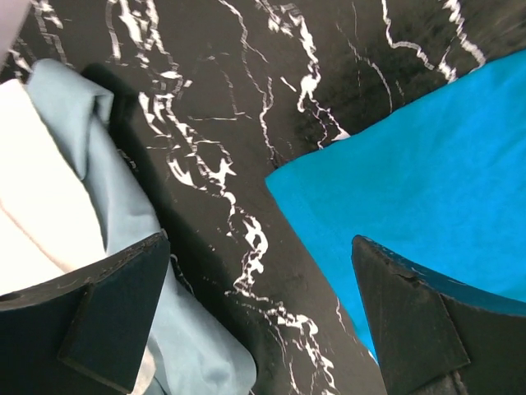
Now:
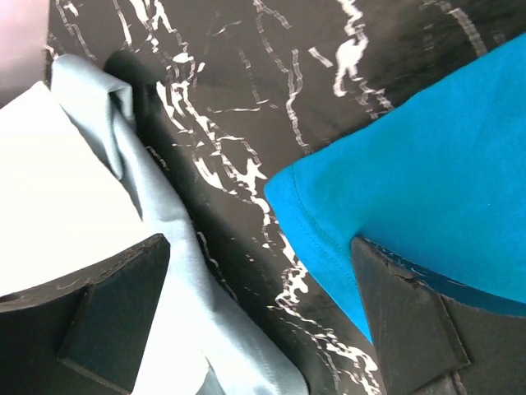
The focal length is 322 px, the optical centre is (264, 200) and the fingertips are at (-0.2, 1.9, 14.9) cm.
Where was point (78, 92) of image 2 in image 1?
[59, 93]
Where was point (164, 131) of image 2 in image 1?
[138, 136]
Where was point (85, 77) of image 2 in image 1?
[69, 80]
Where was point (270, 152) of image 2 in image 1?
[242, 153]
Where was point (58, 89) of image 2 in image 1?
[36, 89]
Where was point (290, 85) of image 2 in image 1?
[264, 102]
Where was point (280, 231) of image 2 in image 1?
[244, 219]
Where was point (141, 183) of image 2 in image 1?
[113, 179]
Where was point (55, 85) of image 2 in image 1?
[33, 85]
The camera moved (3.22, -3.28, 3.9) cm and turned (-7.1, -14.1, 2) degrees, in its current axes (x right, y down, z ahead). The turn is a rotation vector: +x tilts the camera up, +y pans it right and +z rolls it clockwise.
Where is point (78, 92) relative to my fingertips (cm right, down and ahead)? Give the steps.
In image 1: (59, 93)
Lens distortion: small
With the camera's turn undone = (59, 93) rotated by (7.1, 14.1, -2) degrees = (147, 68)
Disparity in x = 147 − 78 = 69 px
Pixels from centre = 147 − 264 = -117 px
Depth = (focal length × move right − pixels from centre × move ahead) ÷ disparity = (322 × 3.22 − (-117) × 3.9) ÷ 69 = (1036.84 − (-456.3)) ÷ 69 = 1493.14 ÷ 69 = 21.6 cm
Right of the camera ≈ -12.6 cm
Down from the camera ≈ -7.4 cm
From the fingertips = (right, down, depth) − fingertips = (-12.6, -7.4, 21.6) − (-0.2, 1.9, 14.9) = (-12.4, -9.3, 6.7) cm
Between the fingers? no
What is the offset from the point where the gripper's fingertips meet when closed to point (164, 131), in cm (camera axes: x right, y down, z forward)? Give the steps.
In image 1: (138, 136)
Lens distortion: small
With the camera's turn undone = (138, 136) rotated by (7.1, 14.1, -2) degrees = (218, 102)
Disparity in x = 218 − 164 = 54 px
Pixels from centre = 218 − 264 = -46 px
Depth = (focal length × move right − pixels from centre × move ahead) ÷ disparity = (322 × 3.22 − (-46) × 3.9) ÷ 54 = (1036.84 − (-179.4)) ÷ 54 = 1216.24 ÷ 54 = 22.5 cm
Right of the camera = (x − centre x) × depth ÷ focal length = (164 − 264) × 22.5 ÷ 322 = -7.0 cm
Down from the camera = (y − centre y) × depth ÷ focal length = (131 − 200) × 22.5 ÷ 322 = -4.8 cm
From the fingertips = (right, down, depth) − fingertips = (-7.0, -4.8, 22.5) − (-0.2, 1.9, 14.9) = (-6.8, -6.7, 7.6) cm
Between the fingers? no
